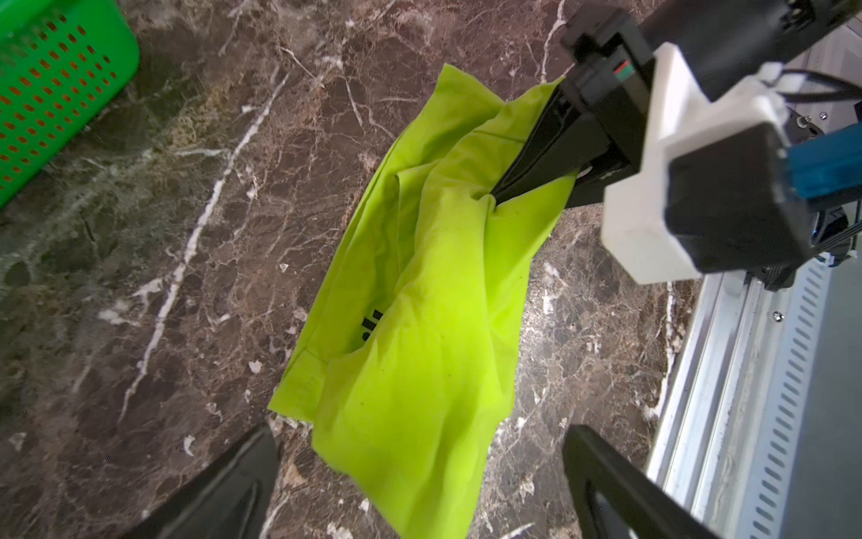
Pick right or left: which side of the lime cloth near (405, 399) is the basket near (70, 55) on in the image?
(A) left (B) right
A
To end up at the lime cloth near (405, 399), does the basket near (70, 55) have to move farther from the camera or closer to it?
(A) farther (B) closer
B
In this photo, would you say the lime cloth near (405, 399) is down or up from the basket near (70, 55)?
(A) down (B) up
A
